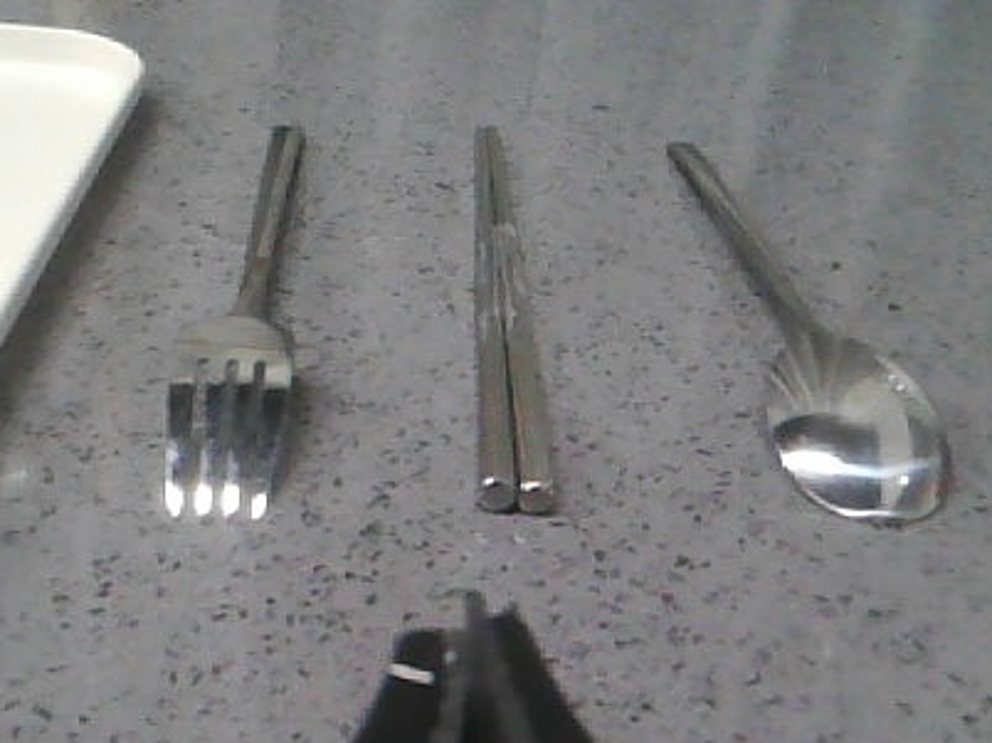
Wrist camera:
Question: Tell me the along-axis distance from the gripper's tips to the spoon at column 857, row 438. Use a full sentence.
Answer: Counting only the direction the gripper points, the spoon at column 857, row 438 is ahead of the jaw tips by 5.3 inches.

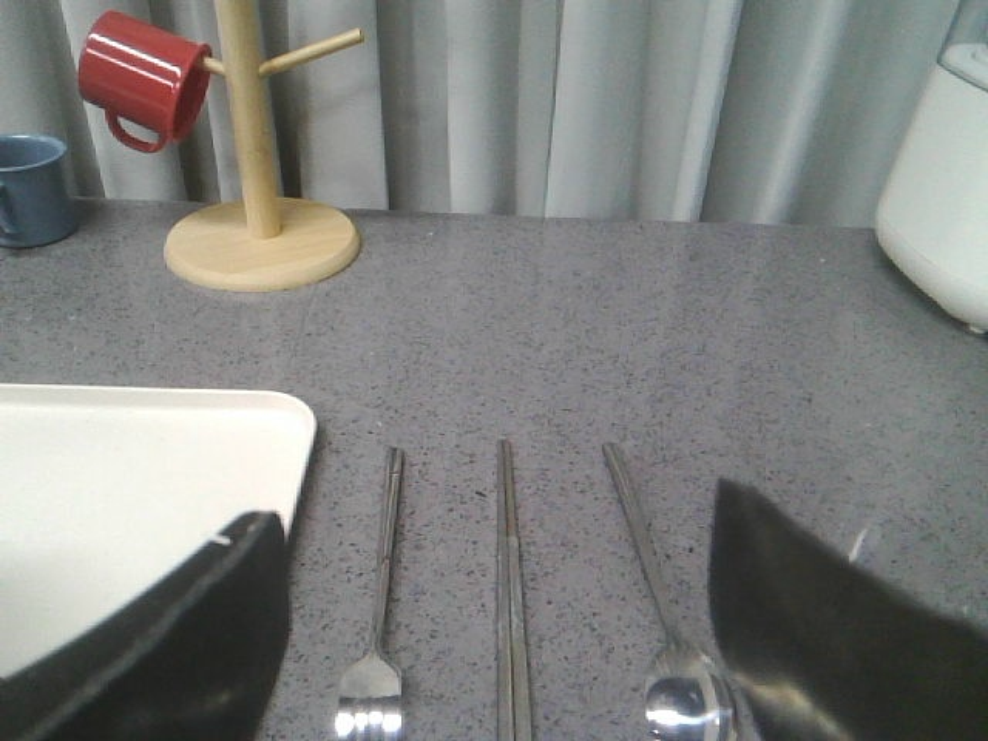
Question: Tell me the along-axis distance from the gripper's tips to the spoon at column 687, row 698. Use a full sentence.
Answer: Counting only the direction the gripper points, the spoon at column 687, row 698 is ahead of the jaw tips by 5.8 inches.

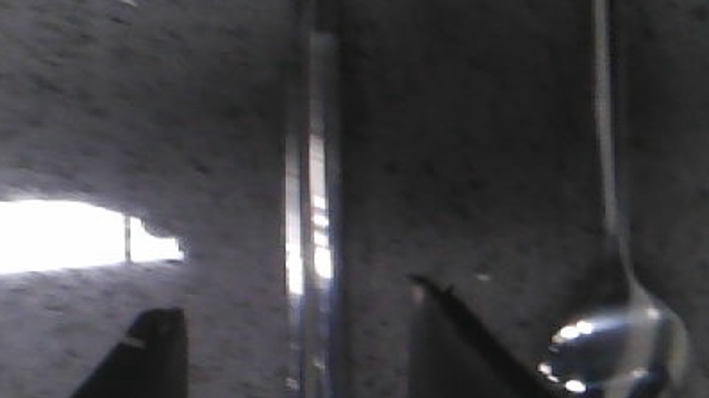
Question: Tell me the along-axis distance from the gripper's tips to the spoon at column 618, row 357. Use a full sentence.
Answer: Counting only the direction the gripper points, the spoon at column 618, row 357 is ahead of the jaw tips by 3.3 inches.

